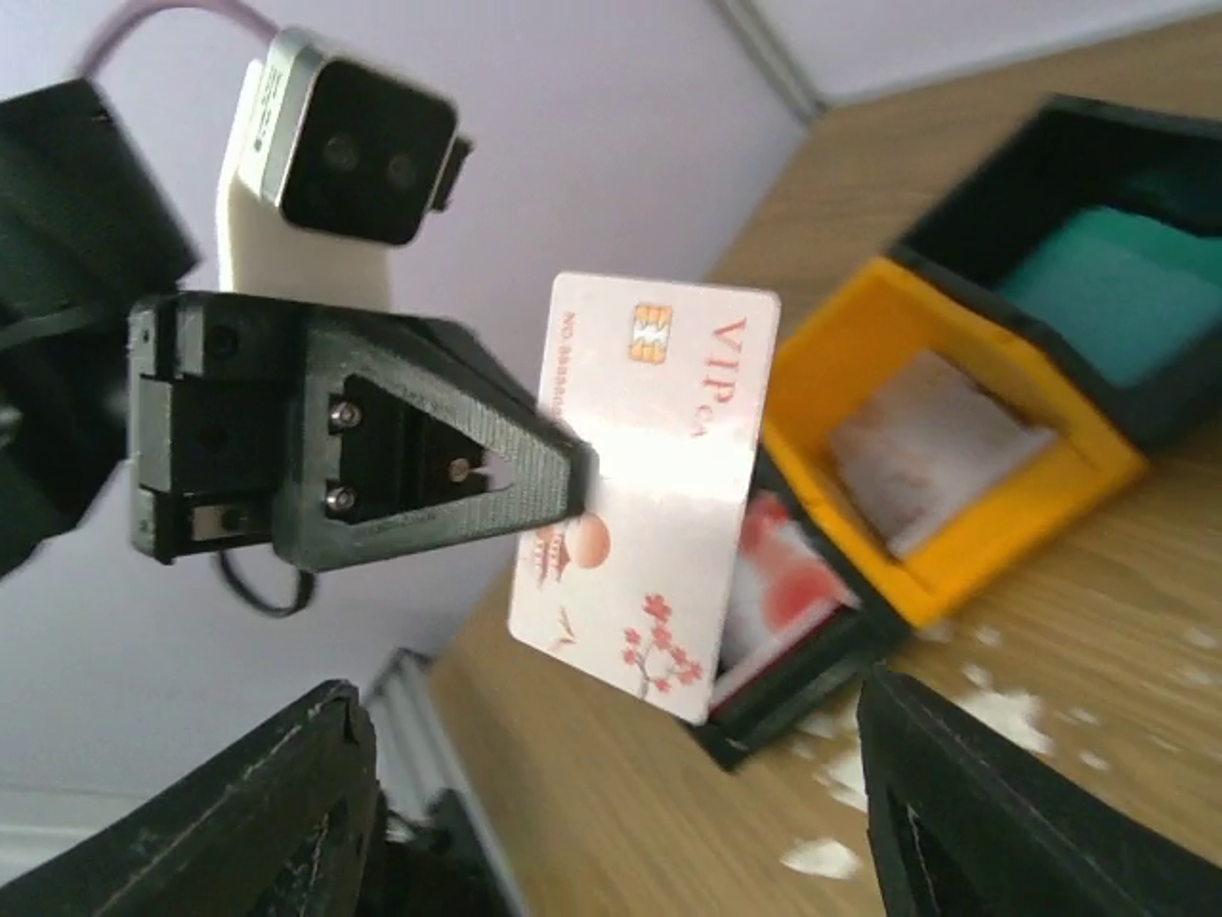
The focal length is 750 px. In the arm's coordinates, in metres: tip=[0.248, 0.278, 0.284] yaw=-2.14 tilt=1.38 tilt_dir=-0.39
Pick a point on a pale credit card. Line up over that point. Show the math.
Pale credit card: at (655, 367)
Where the gripper would land: below the image
Offset right in the image ≈ 0.006 m
Offset up in the image ≈ 0.080 m
Image right, in the arm's axes = (cos(yaw), sin(yaw)) = (cos(-2.14), sin(-2.14)) = (-0.539, -0.842)
Image up, in the arm's axes = (-sin(yaw), cos(yaw)) = (0.842, -0.539)
Move = offset right × image right + offset up × image up = 0.006 × (-0.539, -0.842) + 0.080 × (0.842, -0.539) = (0.064, -0.048) m
New position = tip + move = (0.248, 0.278) + (0.064, -0.048) = (0.312, 0.230) m
Distance to move = √(0.064² + (-0.048)²) = 0.080 m
Lined up before the move (within 0.02 m)? 0.080 ≥ 0.02, so no
